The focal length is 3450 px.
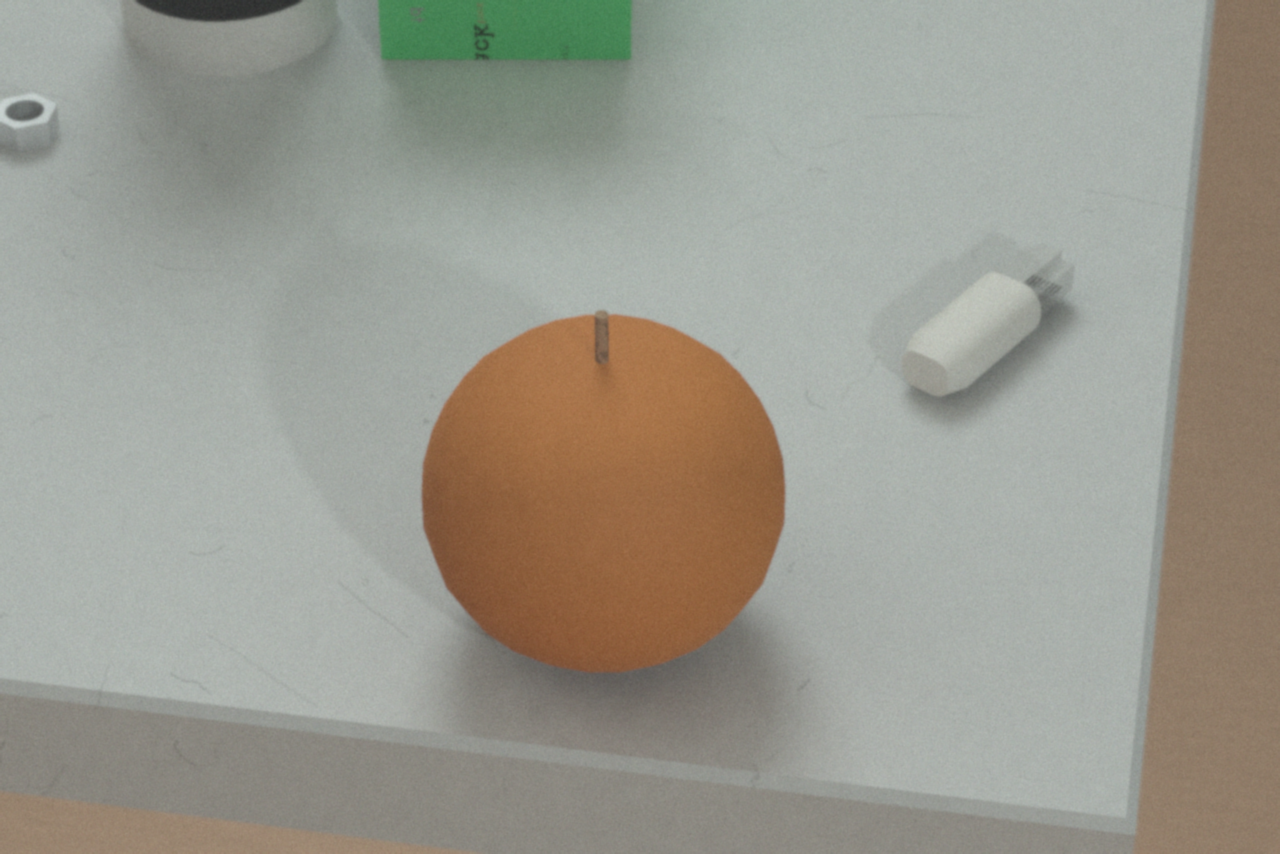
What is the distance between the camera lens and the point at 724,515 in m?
0.612

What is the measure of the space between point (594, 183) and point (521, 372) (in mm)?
159

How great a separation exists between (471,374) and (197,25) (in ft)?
0.653

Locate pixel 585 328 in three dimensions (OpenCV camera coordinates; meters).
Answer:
(-0.010, -0.018, 0.628)

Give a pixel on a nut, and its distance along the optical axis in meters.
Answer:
(28,122), 0.778 meters

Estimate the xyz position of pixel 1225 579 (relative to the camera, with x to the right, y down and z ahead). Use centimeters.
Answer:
(31.3, 8.2, 184.8)

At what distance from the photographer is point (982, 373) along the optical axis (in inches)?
28.02

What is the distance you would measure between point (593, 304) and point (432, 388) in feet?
0.144

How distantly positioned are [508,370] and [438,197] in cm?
15.2

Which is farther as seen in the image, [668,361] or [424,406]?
[424,406]

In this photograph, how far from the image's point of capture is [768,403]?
2.325 ft

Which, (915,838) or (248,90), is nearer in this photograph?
(915,838)

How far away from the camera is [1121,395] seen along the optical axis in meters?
0.711

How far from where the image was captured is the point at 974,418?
2.312ft

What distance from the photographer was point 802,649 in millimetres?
650

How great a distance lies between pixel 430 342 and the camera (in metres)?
0.725

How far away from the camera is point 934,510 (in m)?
0.682

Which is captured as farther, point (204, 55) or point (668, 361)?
point (204, 55)
